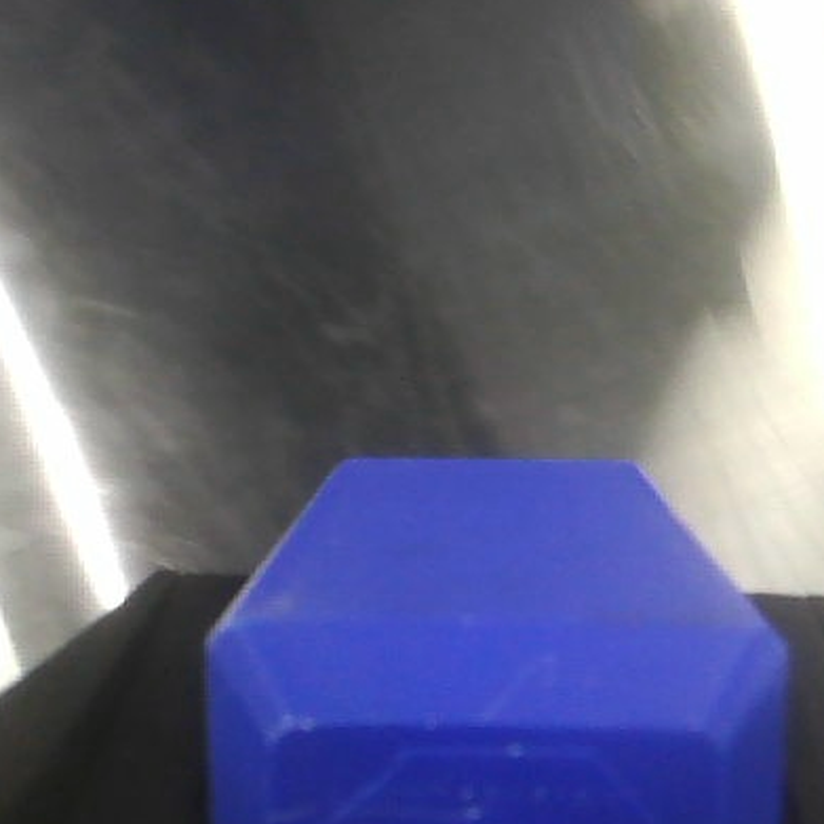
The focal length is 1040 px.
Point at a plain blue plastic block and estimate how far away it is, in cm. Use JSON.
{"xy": [496, 696], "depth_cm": 7.2}
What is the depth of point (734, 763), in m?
0.070
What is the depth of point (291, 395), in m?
0.270
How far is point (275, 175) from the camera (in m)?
0.287
